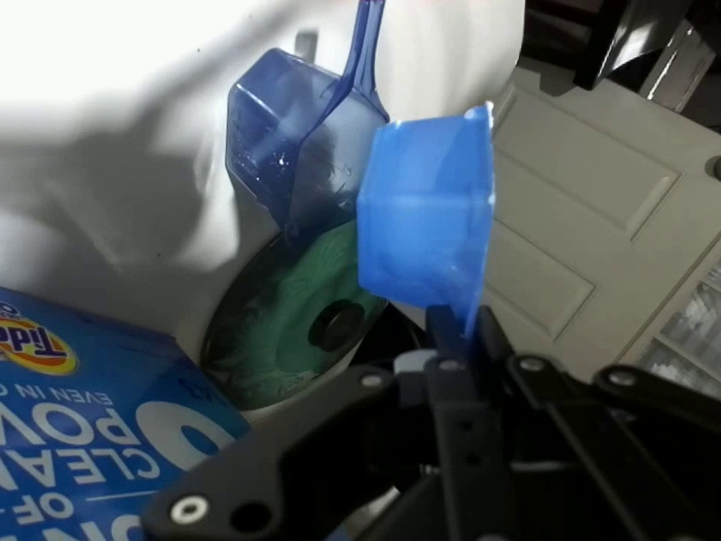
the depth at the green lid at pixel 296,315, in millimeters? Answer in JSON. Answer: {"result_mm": 443}
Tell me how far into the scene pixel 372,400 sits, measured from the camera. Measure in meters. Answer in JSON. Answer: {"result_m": 0.112}
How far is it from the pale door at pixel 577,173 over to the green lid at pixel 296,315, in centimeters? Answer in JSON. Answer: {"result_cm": 124.7}
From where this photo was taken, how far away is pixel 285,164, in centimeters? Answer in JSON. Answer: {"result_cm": 27.6}
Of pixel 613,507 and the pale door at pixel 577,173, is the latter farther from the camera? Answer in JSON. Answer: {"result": true}
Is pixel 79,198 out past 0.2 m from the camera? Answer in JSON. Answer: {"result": true}
